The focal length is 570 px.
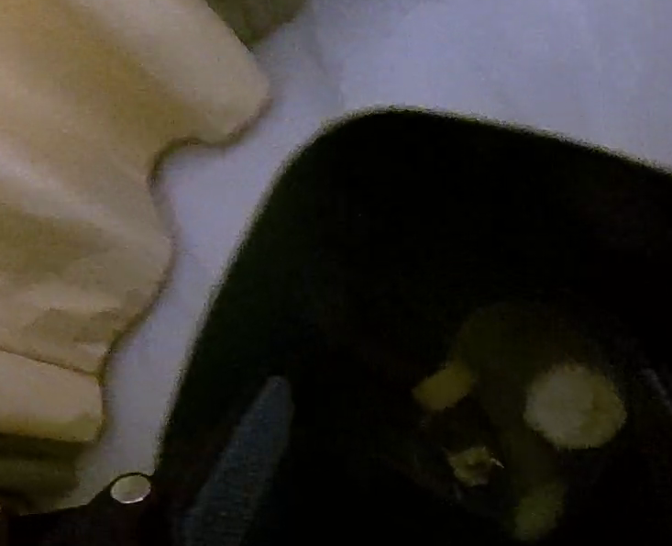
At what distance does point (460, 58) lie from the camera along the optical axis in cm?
54.2

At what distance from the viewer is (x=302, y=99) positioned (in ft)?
2.032

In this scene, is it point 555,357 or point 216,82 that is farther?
point 216,82

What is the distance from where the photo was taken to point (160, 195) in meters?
0.679

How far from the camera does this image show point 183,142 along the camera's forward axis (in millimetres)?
685

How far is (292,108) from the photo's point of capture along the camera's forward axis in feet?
2.039

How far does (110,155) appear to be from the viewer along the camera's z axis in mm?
577

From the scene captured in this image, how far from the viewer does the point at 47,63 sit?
451 mm

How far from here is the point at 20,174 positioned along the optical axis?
0.455 metres

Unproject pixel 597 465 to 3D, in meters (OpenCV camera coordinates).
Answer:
(0.185, 0.147, 0.366)

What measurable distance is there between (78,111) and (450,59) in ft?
1.281

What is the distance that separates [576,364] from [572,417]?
0.041m

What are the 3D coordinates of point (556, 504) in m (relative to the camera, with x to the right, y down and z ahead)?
(0.155, 0.177, 0.371)

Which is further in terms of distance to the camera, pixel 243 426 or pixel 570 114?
pixel 570 114

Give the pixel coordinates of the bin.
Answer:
(507, 246)

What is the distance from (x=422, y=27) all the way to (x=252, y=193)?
0.857ft

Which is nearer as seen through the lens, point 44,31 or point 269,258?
point 269,258

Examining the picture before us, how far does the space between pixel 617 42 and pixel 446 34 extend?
0.184 meters
